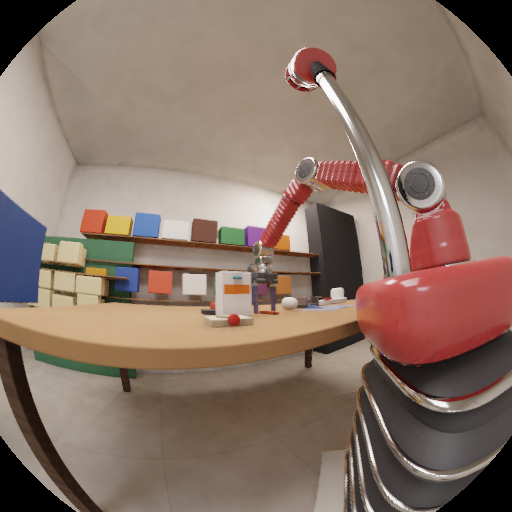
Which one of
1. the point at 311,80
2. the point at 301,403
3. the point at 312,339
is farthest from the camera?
the point at 301,403

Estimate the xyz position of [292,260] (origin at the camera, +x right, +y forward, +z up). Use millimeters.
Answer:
(485, 2471, -60)

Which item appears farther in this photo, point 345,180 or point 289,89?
point 289,89

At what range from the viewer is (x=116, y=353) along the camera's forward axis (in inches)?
7.94

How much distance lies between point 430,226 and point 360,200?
3191 mm

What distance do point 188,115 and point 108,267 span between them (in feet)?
5.850

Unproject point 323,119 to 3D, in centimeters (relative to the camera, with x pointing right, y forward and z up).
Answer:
(77.9, 168.0, 157.6)

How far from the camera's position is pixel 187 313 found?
2.690ft

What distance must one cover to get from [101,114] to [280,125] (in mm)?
2156

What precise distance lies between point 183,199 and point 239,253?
49.26 inches

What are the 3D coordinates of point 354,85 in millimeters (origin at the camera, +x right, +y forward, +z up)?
(982, 1140, 1700)

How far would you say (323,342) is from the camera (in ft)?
1.212

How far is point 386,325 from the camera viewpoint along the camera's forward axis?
19.5cm

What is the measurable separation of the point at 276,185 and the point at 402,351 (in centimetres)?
328.3

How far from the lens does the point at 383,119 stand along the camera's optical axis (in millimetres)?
1471

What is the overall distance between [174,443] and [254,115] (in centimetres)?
279.6

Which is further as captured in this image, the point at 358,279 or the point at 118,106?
the point at 358,279

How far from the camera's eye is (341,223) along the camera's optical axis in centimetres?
272.0

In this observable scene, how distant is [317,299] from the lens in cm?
106.0

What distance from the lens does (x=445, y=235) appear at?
220mm

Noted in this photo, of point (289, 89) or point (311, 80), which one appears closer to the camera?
point (311, 80)

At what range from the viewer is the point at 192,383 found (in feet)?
4.500

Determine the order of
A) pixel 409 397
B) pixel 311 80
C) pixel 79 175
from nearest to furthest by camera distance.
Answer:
pixel 409 397 → pixel 311 80 → pixel 79 175
